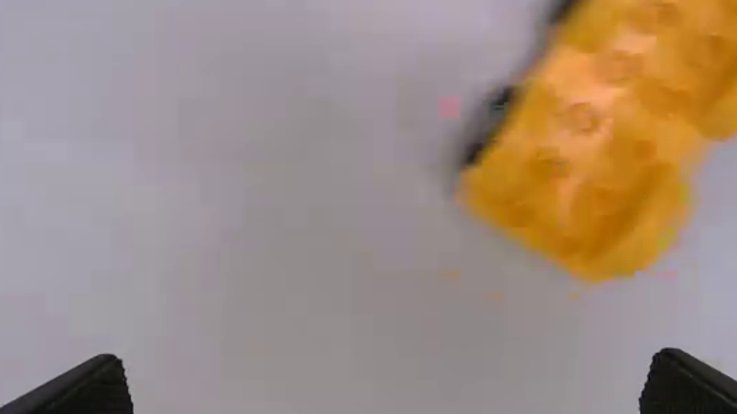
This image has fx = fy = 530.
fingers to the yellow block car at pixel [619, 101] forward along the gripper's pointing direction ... 7.2 cm
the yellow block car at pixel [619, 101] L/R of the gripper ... Right
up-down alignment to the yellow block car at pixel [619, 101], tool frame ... 3.0 cm up
